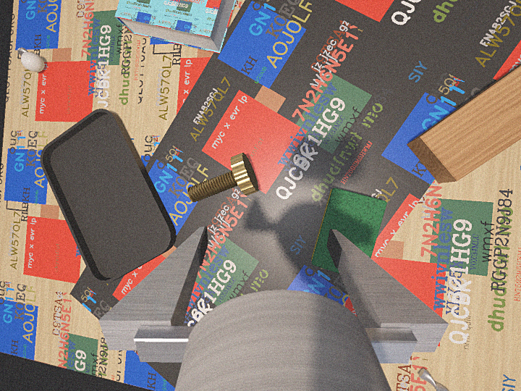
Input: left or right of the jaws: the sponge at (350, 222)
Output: The answer is right.
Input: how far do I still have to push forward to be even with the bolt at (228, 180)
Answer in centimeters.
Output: About 13.3 cm.
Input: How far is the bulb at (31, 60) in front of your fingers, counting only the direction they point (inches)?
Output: Around 10.9 in to go.
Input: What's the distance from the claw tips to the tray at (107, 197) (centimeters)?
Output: Looks like 29.0 cm.
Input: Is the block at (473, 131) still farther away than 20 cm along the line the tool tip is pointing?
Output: no
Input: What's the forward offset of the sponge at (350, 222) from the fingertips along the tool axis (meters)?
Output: About 0.094 m along the axis.
